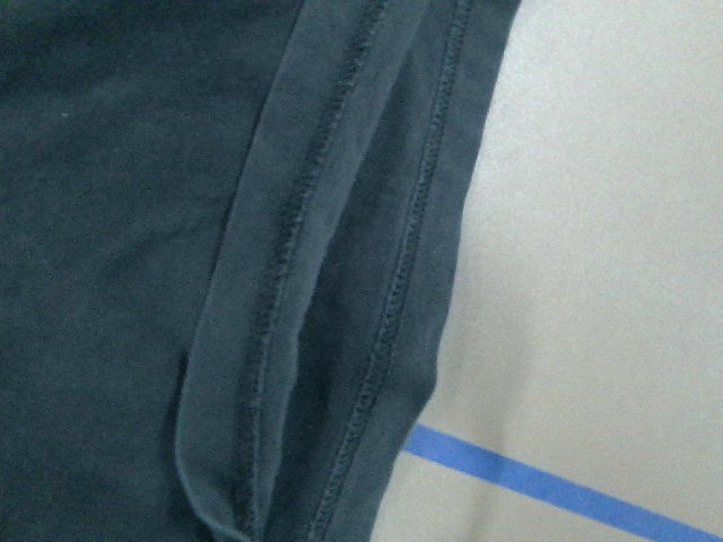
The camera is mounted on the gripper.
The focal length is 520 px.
1. Which one is farther, camera-wise: pixel column 270, row 164 or pixel column 589, row 430?
Pixel column 589, row 430 sits farther back.
2. Pick the farther one: pixel column 362, row 188 or pixel column 674, row 216.
Farther: pixel column 674, row 216
3. Find the depth of pixel column 489, row 323. Roughly is fine.
18 centimetres or so.
4. Give the depth of pixel column 224, row 303 relative to the camera. Roughly is fine.
Looks like 15 centimetres.
5. Distance of pixel column 148, row 487 from the lens? Roughly is fine.
Pixel column 148, row 487 sits about 14 centimetres away.
6. Determine the distance from pixel column 148, row 487 to pixel column 362, row 188. Roughly is fine.
That's roughly 10 centimetres.
